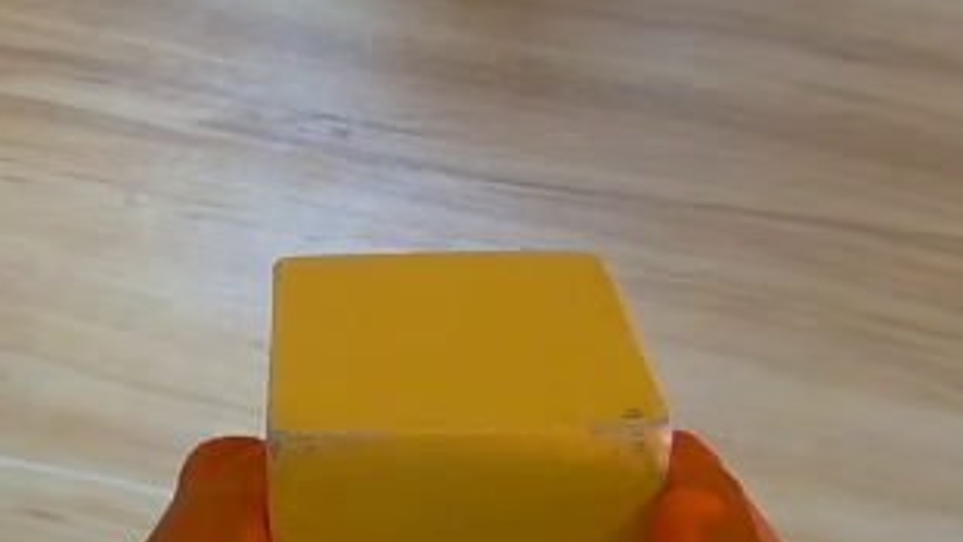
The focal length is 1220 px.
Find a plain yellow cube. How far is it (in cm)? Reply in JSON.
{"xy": [469, 435], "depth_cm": 12.2}
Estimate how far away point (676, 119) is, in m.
0.27
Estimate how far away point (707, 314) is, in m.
0.29
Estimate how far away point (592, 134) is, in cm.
27.1
